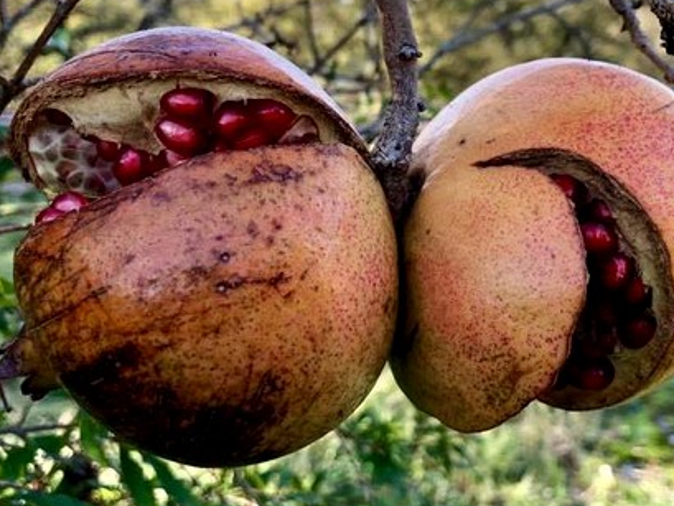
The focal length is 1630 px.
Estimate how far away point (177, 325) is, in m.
0.31
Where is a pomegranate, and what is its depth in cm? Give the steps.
Pixel: (200, 249)
Opposite edges: (124, 38), (272, 457)
Size in pixels = √((272 - 124)² + (457 - 38)²) = 444 px
Physical size ≈ 8.7 cm
Depth = focal length × physical size / size in pixels = 1630 × 8.7 / 444 = 31.9 cm
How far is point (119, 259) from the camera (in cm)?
31.0
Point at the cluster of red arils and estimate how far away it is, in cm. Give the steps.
Pixel: (183, 139)
Opposite edges: (38, 215), (312, 119)
Size in pixels = √((312 - 38)² + (215 - 119)²) = 290 px
Physical size ≈ 6.0 cm
Depth = focal length × physical size / size in pixels = 1630 × 6.0 / 290 = 33.7 cm
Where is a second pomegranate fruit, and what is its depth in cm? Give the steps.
Pixel: (561, 244)
Opposite edges: (435, 416), (669, 89)
Size in pixels = √((669 - 435)² + (416 - 89)²) = 402 px
Physical size ≈ 8.6 cm
Depth = focal length × physical size / size in pixels = 1630 × 8.6 / 402 = 34.9 cm
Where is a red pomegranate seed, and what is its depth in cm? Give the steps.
Pixel: (188, 104)
Opposite edges: (159, 103), (213, 107)
Size in pixels = √((213 - 159)² + (107 - 103)²) = 54 px
Physical size ≈ 1.1 cm
Depth = focal length × physical size / size in pixels = 1630 × 1.1 / 54 = 33.2 cm
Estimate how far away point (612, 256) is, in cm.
35.6
